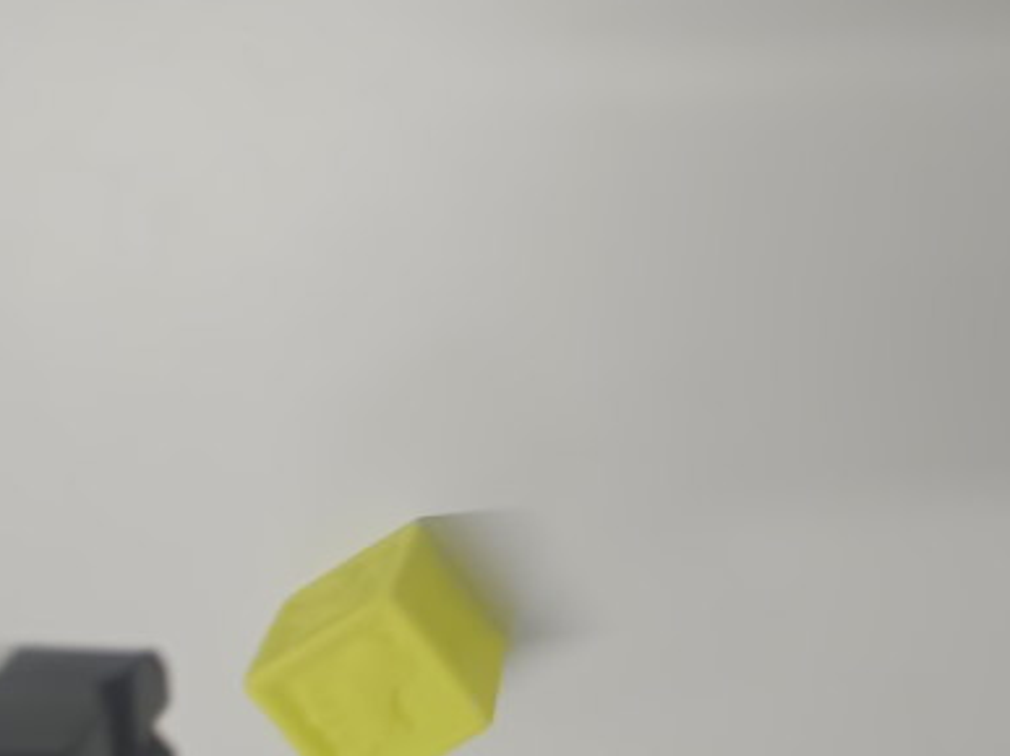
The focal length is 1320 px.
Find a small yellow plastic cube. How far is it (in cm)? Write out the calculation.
Location: (377, 666)
Edge pixels: (283, 732), (487, 596)
Span in pixels = √((487 − 283)² + (732 − 596)²) = 245 px
Actual span ≈ 7.8 cm
Depth = focal length × actual span ÷ span in pixels = 1320 × 7.8 ÷ 245 = 42.0 cm
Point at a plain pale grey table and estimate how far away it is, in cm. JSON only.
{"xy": [891, 235], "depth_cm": 42.0}
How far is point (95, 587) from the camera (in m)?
0.442
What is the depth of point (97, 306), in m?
0.417
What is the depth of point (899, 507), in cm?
44.5
